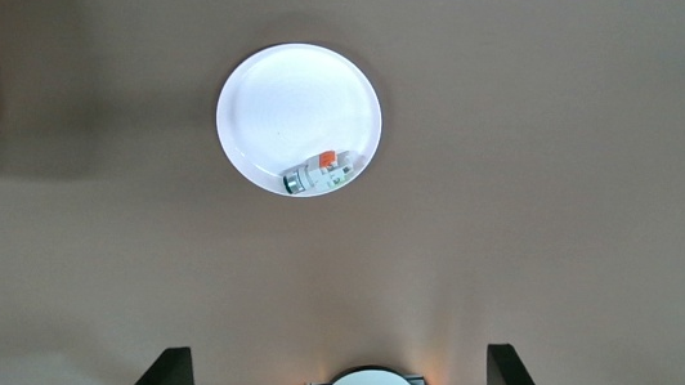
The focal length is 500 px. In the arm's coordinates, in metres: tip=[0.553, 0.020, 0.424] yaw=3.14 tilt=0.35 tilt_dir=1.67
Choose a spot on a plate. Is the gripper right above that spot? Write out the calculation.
Plate: pixel (298, 101)
Going straight down, the gripper lands at: (342, 53)
Error right in the picture ≈ -0.052 m
Error up in the picture ≈ -0.051 m
Picture right, in the arm's axes = (cos(yaw), sin(yaw)) = (cos(3.14), sin(3.14)) = (-1.000, 0.002)
Picture up, in the arm's axes = (-sin(yaw), cos(yaw)) = (-0.002, -1.000)
Move = error right · picture right + error up · picture up = -0.052 · (-1.000, 0.002) + (-0.051) · (-0.002, -1.000) = (0.052, 0.051) m
Goal = tip + move = (0.553, 0.020) + (0.052, 0.051) = (0.605, 0.071) m
Length of the move = √(0.052² + 0.051²) = 0.073 m
Lined up (within 0.02 m)? 0.073 ≥ 0.02, so no
